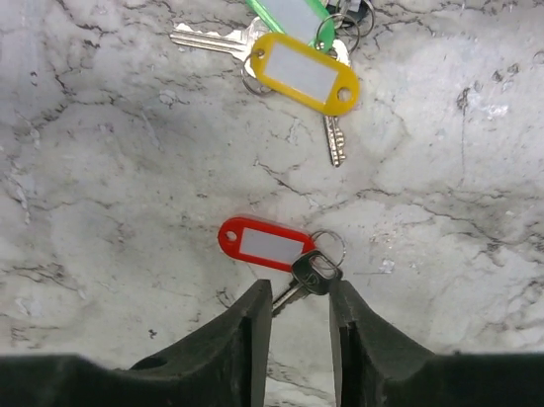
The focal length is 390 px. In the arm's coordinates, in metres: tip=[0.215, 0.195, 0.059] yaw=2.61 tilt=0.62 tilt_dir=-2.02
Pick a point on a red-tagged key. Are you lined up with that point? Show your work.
Red-tagged key: pixel (251, 239)
Going straight down, the gripper lands at: (307, 253)
Offset right in the picture ≈ -0.027 m
Offset up in the picture ≈ 0.007 m
Picture right, in the arm's axes = (cos(yaw), sin(yaw)) = (cos(2.61), sin(2.61)) = (-0.862, 0.507)
Picture up, in the arm's axes = (-sin(yaw), cos(yaw)) = (-0.507, -0.862)
Move = offset right × picture right + offset up × picture up = -0.027 × (-0.862, 0.507) + 0.007 × (-0.507, -0.862) = (0.020, -0.020) m
Target = tip + move = (0.215, 0.195) + (0.020, -0.020) = (0.235, 0.175) m
Distance to move = √(0.020² + (-0.020)²) = 0.028 m
Lined up (within 0.02 m)? 0.028 ≥ 0.02, so no
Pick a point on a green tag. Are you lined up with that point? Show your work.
Green tag: pixel (298, 19)
Going straight down, the gripper lands at: (307, 253)
Offset right in the picture ≈ -0.003 m
Offset up in the picture ≈ 0.102 m
Picture right, in the arm's axes = (cos(yaw), sin(yaw)) = (cos(2.61), sin(2.61)) = (-0.862, 0.507)
Picture up, in the arm's axes = (-sin(yaw), cos(yaw)) = (-0.507, -0.862)
Move = offset right × picture right + offset up × picture up = -0.003 × (-0.862, 0.507) + 0.102 × (-0.507, -0.862) = (-0.049, -0.089) m
Target = tip + move = (0.215, 0.195) + (-0.049, -0.089) = (0.166, 0.106) m
Distance to move = √((-0.049)² + (-0.089)²) = 0.102 m
Lined up (within 0.02 m)? 0.102 ≥ 0.02, so no
